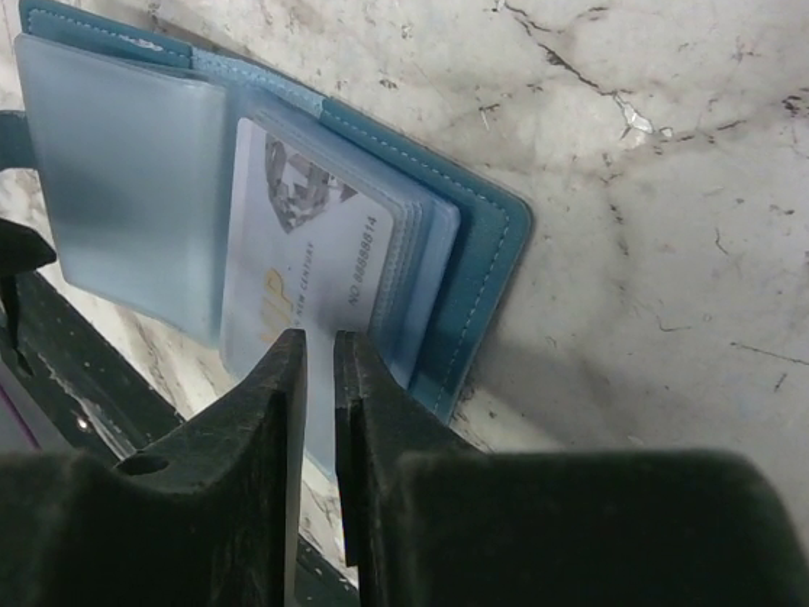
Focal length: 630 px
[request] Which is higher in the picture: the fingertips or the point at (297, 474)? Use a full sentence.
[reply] The fingertips are higher in the picture.
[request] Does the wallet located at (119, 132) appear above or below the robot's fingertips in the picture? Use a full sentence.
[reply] The wallet located at (119, 132) appears above the robot's fingertips in the picture.
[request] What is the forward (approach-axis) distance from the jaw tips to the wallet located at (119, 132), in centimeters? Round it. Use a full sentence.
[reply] The gripper's remaining advance to be level with the wallet located at (119, 132) is 6 centimeters.
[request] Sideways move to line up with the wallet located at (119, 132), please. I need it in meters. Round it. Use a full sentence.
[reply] The off-center distance of the wallet located at (119, 132) from the gripper centerline is 0.06 meters to the left.
